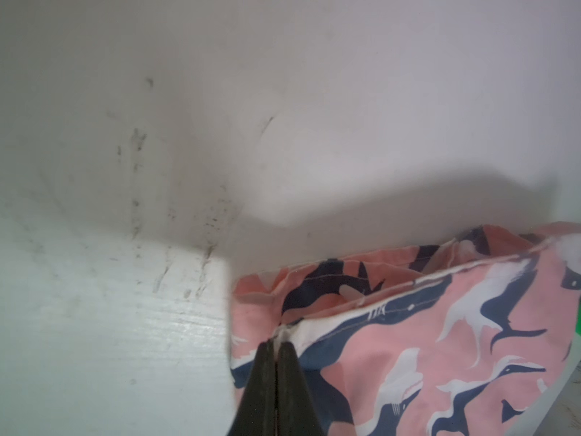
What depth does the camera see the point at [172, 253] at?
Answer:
about 100 mm
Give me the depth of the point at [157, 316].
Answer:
about 104 mm
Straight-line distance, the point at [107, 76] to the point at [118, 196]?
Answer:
about 37 mm
